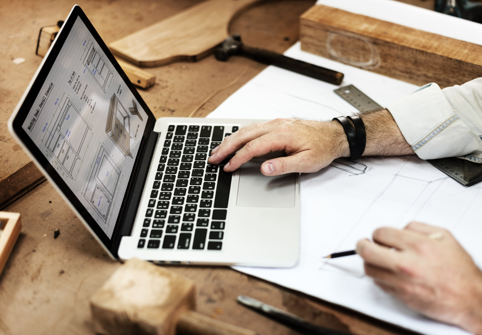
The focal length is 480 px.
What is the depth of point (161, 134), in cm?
100.5
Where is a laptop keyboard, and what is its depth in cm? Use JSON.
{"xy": [188, 192], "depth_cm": 87.4}
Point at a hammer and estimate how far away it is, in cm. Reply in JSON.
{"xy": [275, 60], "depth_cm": 122.7}
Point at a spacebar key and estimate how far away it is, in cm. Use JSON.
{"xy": [222, 189], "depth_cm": 88.1}
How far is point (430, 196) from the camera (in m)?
0.886
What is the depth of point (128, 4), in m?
1.506
